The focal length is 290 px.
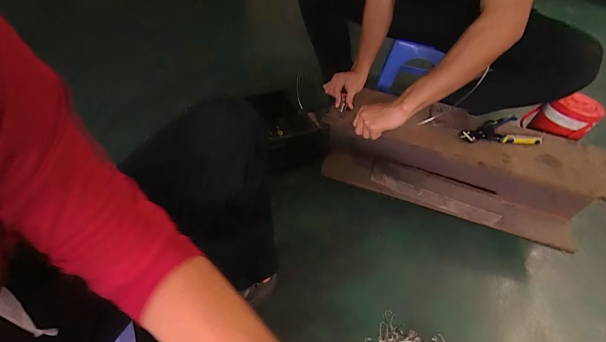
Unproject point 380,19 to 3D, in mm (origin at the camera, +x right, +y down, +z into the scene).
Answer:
(213, -418, 803)

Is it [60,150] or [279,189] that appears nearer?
[60,150]

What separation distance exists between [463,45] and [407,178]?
16.67 inches

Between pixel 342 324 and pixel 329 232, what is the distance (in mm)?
221

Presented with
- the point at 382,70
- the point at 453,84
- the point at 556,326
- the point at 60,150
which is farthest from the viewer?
the point at 382,70

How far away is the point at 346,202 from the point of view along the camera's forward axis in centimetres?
83.5

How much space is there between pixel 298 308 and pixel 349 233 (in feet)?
0.76

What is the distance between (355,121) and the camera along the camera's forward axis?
687 millimetres

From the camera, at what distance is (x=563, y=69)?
686 millimetres

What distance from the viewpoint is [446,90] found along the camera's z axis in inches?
23.03

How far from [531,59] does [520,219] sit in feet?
1.41

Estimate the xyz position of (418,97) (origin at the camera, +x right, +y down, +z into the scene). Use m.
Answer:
(0.238, -0.151, 0.600)

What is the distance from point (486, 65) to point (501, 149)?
258 mm

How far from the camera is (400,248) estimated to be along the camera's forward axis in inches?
28.92

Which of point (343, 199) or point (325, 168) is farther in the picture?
point (325, 168)

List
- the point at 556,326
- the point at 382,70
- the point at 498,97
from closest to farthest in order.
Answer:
the point at 556,326 → the point at 498,97 → the point at 382,70

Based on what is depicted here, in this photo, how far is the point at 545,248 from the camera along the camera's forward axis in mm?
790

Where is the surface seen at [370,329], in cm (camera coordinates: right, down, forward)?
(14.1, 32.9, 60.2)

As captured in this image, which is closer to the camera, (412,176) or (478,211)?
(478,211)

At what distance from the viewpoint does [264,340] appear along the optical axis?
0.22 m

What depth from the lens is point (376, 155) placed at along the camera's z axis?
871mm

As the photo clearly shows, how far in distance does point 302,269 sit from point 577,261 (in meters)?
0.73

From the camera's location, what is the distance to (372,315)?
62.5 centimetres
